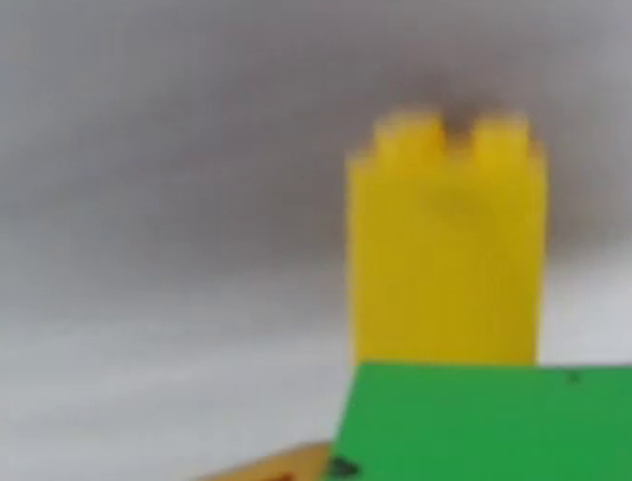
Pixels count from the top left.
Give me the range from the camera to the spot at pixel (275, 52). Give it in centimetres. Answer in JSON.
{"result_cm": 15.8}
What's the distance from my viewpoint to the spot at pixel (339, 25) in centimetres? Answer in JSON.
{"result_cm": 15.3}
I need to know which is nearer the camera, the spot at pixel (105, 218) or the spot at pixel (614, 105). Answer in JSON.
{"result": "spot at pixel (614, 105)"}
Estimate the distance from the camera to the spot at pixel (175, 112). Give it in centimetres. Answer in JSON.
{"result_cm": 16.7}
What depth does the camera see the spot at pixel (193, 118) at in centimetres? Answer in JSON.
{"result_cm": 16.6}
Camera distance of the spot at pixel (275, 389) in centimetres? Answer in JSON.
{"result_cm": 17.8}
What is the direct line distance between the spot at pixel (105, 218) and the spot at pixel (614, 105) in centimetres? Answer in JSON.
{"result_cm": 11.4}
